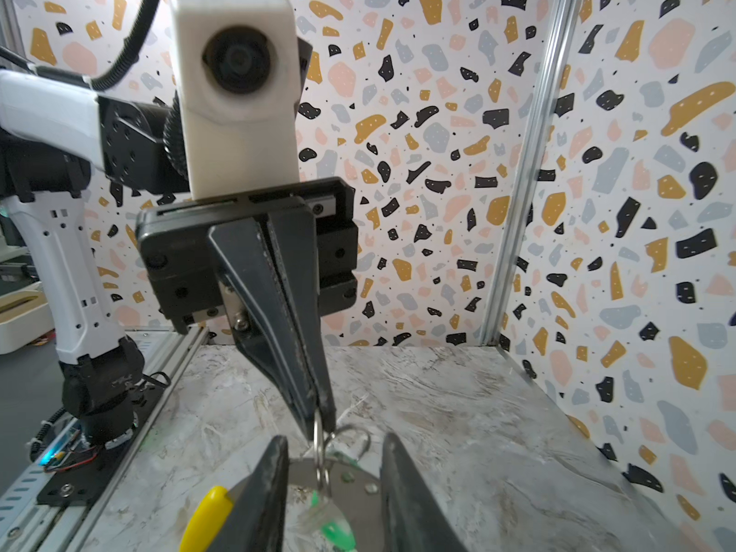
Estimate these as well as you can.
<question>What's the distance to the spot at (503,248) from the camera position?
A: 785 mm B: 375 mm</question>
<answer>A</answer>
<question>Tell me how far into the scene the spot at (255,508) sits, measured from the camera.
A: 31 mm B: 64 mm</question>
<answer>B</answer>
<question>Of the spot at (203,364) and the spot at (386,494), which sits deeper in the scene?
A: the spot at (203,364) B: the spot at (386,494)</question>
<answer>A</answer>
<question>Where along the depth axis is the spot at (615,178), counting from the camera?
A: 324 mm B: 559 mm</question>
<answer>B</answer>
<question>please estimate depth for the spot at (230,28)
A: 86 mm B: 58 mm</question>
<answer>A</answer>
<question>Estimate depth: the spot at (491,255).
A: 802 mm B: 430 mm</question>
<answer>A</answer>
<question>I'm wondering how far the spot at (615,178) is from the spot at (255,508).
A: 685 mm B: 1032 mm</question>
<answer>A</answer>
